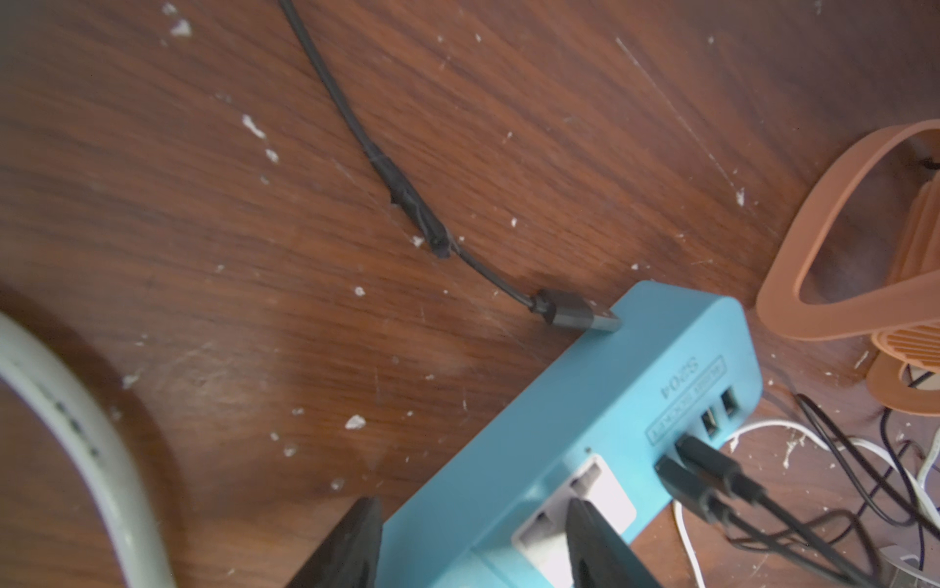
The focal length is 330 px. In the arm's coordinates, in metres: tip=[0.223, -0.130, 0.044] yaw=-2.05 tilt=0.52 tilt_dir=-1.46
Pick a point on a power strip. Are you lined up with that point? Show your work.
Power strip: at (664, 378)
Spot straight below the gripper: (469, 493)
Offset right in the picture ≈ 0.057 m
Offset up in the picture ≈ 0.029 m
Picture right, in the arm's axes = (cos(yaw), sin(yaw)) = (cos(-2.05), sin(-2.05)) = (-0.461, -0.887)
Picture up, in the arm's axes = (-sin(yaw), cos(yaw)) = (0.887, -0.461)
Move = offset right * picture right + offset up * picture up = 0.057 * (-0.461, -0.887) + 0.029 * (0.887, -0.461) = (-0.001, -0.064) m
New position = tip + move = (0.223, -0.130) + (-0.001, -0.064) = (0.222, -0.194) m
Distance to move = sqrt((-0.001)^2 + (-0.064)^2) = 0.064 m
Lined up (within 0.02 m)? 0.064 >= 0.02, so no
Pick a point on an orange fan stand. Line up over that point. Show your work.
Orange fan stand: at (859, 315)
Spot straight below the gripper: (469, 493)
Offset right in the picture ≈ 0.147 m
Offset up in the picture ≈ 0.041 m
Picture right, in the arm's axes = (cos(yaw), sin(yaw)) = (cos(-2.05), sin(-2.05)) = (-0.461, -0.887)
Picture up, in the arm's axes = (-sin(yaw), cos(yaw)) = (0.887, -0.461)
Move = offset right * picture right + offset up * picture up = 0.147 * (-0.461, -0.887) + 0.041 * (0.887, -0.461) = (-0.031, -0.149) m
New position = tip + move = (0.223, -0.130) + (-0.031, -0.149) = (0.192, -0.279) m
Distance to move = sqrt((-0.031)^2 + (-0.149)^2) = 0.152 m
Lined up to begin with (within 0.02 m)? 0.152 >= 0.02, so no
